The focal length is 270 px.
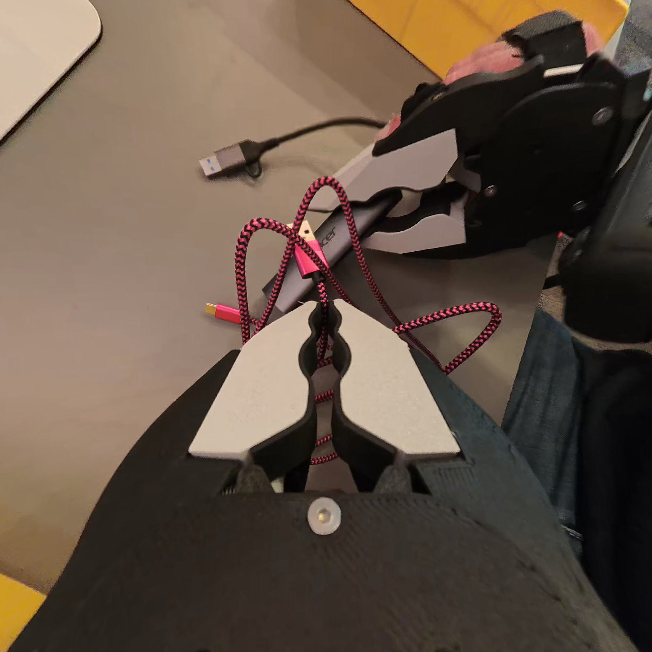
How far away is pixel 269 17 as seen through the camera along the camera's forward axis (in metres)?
0.241

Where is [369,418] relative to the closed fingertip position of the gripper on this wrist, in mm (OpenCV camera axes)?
(11, 34, -72)

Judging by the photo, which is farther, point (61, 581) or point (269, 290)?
point (269, 290)

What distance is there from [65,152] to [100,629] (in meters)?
0.263

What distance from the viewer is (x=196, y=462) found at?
62 mm

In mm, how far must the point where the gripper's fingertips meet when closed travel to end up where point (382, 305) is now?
73

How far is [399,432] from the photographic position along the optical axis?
0.067m

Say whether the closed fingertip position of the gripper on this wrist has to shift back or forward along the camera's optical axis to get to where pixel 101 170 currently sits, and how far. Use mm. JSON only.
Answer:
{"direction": "forward", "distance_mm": 47}

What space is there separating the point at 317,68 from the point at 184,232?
0.633ft

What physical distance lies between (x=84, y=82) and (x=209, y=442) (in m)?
0.283

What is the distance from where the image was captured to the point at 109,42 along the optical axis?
8.12 inches

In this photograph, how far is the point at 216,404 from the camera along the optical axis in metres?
0.075

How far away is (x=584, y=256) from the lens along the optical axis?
7.8cm

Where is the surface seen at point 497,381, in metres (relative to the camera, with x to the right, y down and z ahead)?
(0.143, 0.046, 0.228)

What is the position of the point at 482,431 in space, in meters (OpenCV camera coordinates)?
(0.039, 0.026, 0.068)

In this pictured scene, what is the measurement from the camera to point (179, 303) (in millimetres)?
186

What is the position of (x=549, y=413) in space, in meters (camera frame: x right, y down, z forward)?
(0.217, 0.085, 0.265)

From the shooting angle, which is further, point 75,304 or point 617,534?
point 617,534

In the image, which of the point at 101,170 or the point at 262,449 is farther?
the point at 101,170

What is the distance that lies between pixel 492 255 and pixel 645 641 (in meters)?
0.276

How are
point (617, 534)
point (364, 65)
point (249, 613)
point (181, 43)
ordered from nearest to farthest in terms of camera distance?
point (249, 613) < point (617, 534) < point (181, 43) < point (364, 65)

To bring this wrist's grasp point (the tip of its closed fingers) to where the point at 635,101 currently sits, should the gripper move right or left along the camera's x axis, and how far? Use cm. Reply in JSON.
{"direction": "right", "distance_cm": 11.6}

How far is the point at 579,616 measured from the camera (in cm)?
4.1

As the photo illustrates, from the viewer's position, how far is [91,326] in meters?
0.172

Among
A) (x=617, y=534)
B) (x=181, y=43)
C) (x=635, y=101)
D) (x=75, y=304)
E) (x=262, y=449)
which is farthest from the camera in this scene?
(x=181, y=43)

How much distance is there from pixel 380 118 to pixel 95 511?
31.2cm

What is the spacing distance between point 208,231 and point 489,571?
0.219 metres
